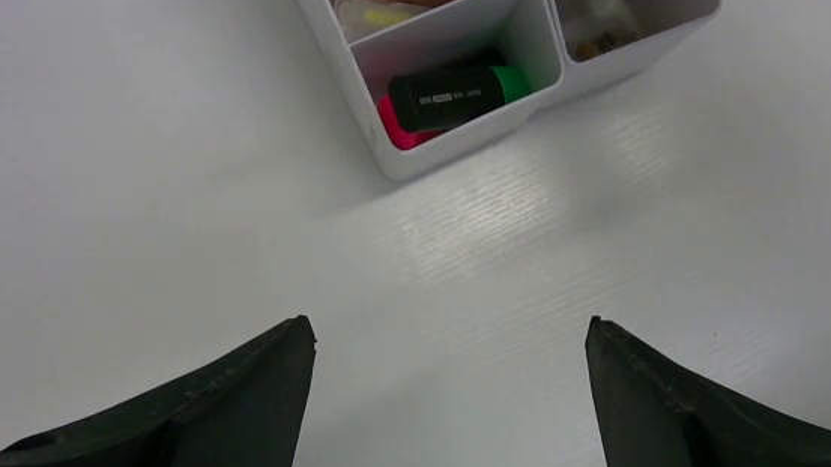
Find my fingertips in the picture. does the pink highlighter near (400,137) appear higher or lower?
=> higher
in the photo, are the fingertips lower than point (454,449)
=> no
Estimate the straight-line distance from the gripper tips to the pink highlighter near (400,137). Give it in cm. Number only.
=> 14.2
